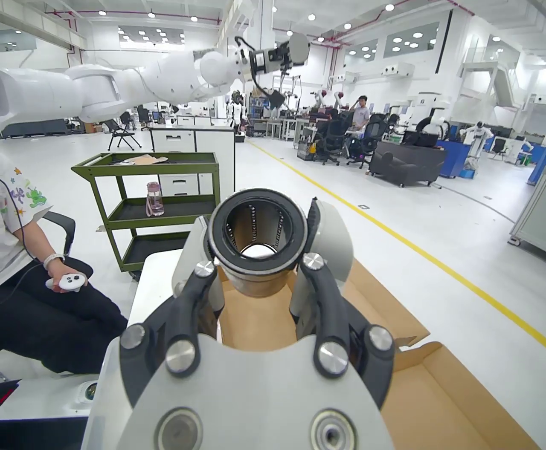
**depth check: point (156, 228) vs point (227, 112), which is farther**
Point (227, 112)

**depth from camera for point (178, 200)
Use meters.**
Around 1.46 m

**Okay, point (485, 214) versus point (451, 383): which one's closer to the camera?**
Point (451, 383)

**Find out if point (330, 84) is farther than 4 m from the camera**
Yep

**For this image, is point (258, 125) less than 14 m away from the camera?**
Yep

